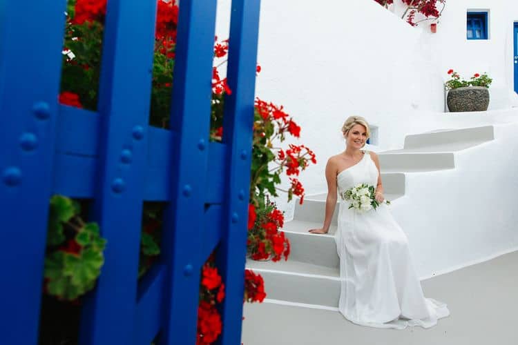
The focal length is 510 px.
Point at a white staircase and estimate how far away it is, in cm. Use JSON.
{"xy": [321, 250], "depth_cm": 344.9}
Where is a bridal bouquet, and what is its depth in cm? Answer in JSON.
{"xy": [362, 197], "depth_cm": 320.6}
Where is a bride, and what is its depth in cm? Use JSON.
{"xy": [371, 245], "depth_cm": 313.3}
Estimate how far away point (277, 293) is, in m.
3.259
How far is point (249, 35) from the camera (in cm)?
182.0
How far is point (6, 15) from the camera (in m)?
1.410
